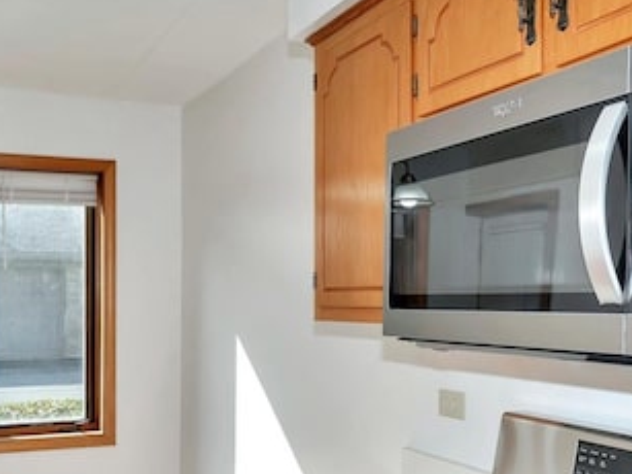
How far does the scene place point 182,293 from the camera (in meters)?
4.63

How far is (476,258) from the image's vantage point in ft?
5.03

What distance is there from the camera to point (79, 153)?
446 centimetres

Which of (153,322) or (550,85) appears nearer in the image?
(550,85)

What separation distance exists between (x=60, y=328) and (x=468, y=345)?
3.42 metres

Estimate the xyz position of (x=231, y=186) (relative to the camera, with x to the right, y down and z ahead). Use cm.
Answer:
(-39, -23, 394)

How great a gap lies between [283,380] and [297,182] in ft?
2.61

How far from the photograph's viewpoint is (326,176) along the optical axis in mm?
2294

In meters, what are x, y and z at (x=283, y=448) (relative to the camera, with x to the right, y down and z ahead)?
(-0.13, 0.85, 3.36)

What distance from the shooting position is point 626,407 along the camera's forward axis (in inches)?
69.7

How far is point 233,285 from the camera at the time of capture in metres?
3.91

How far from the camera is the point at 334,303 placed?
87.9 inches

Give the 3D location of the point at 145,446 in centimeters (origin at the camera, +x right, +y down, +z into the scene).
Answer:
(-93, 114, 453)

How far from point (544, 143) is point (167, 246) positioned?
349 centimetres

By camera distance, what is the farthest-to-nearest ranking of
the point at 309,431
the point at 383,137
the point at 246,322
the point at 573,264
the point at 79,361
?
the point at 79,361 > the point at 246,322 > the point at 309,431 > the point at 383,137 > the point at 573,264

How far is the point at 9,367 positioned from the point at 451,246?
342 centimetres

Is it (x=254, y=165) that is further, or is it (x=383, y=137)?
(x=254, y=165)

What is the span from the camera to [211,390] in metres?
4.16

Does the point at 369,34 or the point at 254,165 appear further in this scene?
the point at 254,165

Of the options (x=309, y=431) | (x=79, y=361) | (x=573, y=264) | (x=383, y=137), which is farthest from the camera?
(x=79, y=361)

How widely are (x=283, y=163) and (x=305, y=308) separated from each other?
604mm

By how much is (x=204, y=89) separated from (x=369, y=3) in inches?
91.8

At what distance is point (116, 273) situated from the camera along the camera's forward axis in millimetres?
4521
